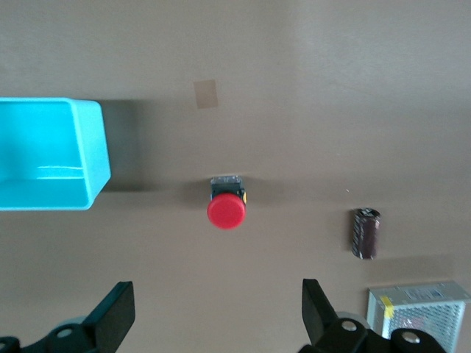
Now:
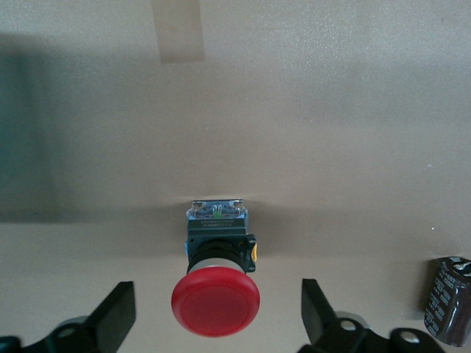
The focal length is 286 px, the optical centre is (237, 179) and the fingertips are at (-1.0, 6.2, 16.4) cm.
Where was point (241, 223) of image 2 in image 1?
[238, 184]
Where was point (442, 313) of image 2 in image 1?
[357, 240]
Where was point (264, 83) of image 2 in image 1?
[247, 115]
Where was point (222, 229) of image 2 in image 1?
[228, 186]
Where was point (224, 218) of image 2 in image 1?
[229, 182]
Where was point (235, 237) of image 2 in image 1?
[235, 189]
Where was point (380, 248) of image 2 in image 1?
[318, 202]
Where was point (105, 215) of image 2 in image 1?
[167, 185]
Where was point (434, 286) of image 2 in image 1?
[353, 225]
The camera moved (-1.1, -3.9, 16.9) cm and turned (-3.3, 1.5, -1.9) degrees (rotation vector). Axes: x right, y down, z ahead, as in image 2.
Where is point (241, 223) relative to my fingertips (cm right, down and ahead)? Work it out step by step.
Match in image 1: (238, 184)
Lens distortion: small
With the camera's turn undone = (238, 184) rotated by (3.3, -1.5, 1.9) degrees = (231, 167)
Parallax in y = 167 - 223 = -56 px
Pixels from centre = 167 - 179 = -12 px
Depth = (focal length * move down - pixels from centre * move ahead) / parallax = (286 * (-3.9) - (-12) * 16.9) / (-56) = (-1115.4 - (-202.8)) / (-56) = -912.6 / (-56) = 16.3 cm
Right of the camera = (x - centre x) * depth / focal length = (241 - 237) * 16.3 / 286 = 0.2 cm
Down from the camera = (y - centre y) * depth / focal length = (223 - 179) * 16.3 / 286 = 2.5 cm
From the fingertips = (right, down, depth) - fingertips = (0.2, 2.5, 16.3) - (-1.0, 6.2, 16.4) = (1.2, -3.7, -0.1) cm
Is that point where the fingertips would close? no
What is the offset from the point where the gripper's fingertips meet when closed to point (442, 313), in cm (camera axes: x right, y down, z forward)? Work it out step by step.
Match in image 1: (357, 240)
Lens distortion: small
With the camera's turn undone = (357, 240) rotated by (3.3, -1.5, 1.9) degrees = (345, 226)
Parallax in x = 345 - 442 = -97 px
Pixels from centre = 345 - 237 = 108 px
Depth = (focal length * move right - pixels from centre * move ahead) / parallax = (286 * (-1.1) - 108 * 16.9) / (-97) = (-314.6 - 1825.2) / (-97) = -2139.8 / (-97) = 22.1 cm
Right of the camera ~ 16.0 cm
Down from the camera ~ 10.5 cm
From the fingertips = (right, down, depth) - fingertips = (16.0, 10.5, 22.1) - (-1.0, 6.2, 16.4) = (17.0, 4.3, 5.7) cm
Is that point where the fingertips would close? no
